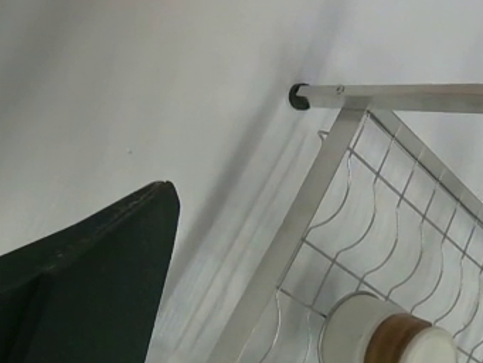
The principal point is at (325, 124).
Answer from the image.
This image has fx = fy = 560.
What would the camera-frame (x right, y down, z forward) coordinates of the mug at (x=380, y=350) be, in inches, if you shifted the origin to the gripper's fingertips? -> [1.5, 5.6, 9.7]
